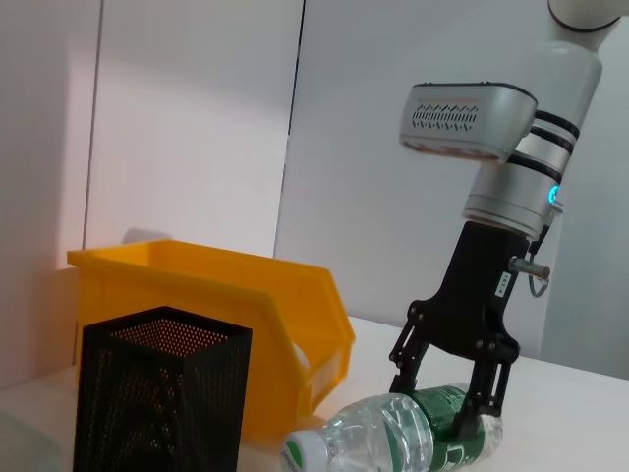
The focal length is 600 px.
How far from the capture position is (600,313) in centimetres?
240.4

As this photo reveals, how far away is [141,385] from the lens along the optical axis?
329mm

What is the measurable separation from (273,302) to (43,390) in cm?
23.1

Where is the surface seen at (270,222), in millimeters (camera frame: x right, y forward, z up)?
(-57, 922, 25)

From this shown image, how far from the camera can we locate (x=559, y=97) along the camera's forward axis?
0.439 meters

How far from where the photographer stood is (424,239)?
869mm

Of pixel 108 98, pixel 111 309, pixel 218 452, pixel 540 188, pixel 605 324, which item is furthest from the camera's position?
pixel 605 324

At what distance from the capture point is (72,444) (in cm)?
43.2

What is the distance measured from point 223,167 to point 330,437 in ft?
1.467

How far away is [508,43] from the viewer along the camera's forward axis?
2.657 feet

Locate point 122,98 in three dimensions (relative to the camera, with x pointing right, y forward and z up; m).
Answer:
(-0.179, 0.582, 0.135)

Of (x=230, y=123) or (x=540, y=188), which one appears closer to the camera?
(x=540, y=188)

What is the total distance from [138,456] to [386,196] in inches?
24.29

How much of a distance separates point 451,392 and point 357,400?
13.0 cm

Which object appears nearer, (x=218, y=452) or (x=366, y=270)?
(x=218, y=452)

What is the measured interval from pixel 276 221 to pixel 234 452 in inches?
22.81

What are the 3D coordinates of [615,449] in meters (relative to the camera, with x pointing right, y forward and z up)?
(0.273, 0.534, -0.187)

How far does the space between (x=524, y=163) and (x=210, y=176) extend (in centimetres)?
41.6

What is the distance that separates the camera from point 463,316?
1.455 ft

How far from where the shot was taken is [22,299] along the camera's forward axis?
513 mm

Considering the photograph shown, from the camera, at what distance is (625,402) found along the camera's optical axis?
66.4 cm

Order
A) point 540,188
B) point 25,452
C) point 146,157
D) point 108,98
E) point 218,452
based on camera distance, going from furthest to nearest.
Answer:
point 146,157
point 108,98
point 540,188
point 218,452
point 25,452
